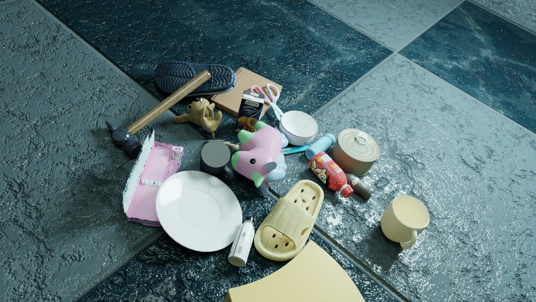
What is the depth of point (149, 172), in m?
0.850
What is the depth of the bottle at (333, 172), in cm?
103.9
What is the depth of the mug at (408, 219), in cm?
95.3
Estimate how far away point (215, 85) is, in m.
1.108
